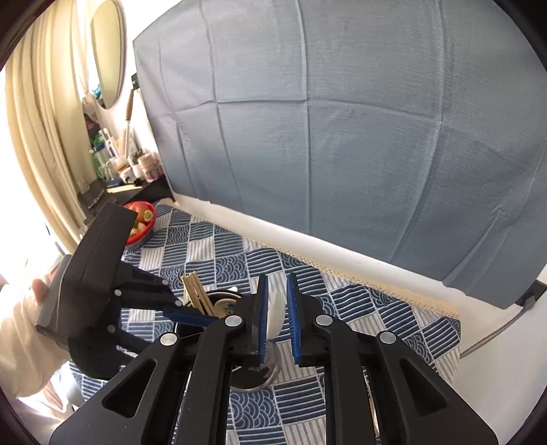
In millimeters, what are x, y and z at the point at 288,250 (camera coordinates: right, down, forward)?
(37, 54, 493)

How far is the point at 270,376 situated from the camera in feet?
0.862

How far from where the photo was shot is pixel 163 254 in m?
0.507

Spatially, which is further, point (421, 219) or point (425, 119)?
point (421, 219)

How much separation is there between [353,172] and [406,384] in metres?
0.336

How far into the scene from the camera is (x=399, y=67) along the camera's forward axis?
0.597ft

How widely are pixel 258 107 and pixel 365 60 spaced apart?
0.214m

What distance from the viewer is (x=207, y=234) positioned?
54.8 centimetres

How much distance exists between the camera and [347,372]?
0.051 meters

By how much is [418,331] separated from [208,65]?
2.220ft

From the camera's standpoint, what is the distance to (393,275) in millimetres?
401

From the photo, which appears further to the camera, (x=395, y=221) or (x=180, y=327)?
(x=395, y=221)

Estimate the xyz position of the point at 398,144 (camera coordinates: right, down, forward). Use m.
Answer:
(0.187, -0.123, 0.256)

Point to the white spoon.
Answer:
(276, 313)

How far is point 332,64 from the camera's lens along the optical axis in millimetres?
233

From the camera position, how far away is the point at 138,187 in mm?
685

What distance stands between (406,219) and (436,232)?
2.64 inches

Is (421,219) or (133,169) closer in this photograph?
(421,219)
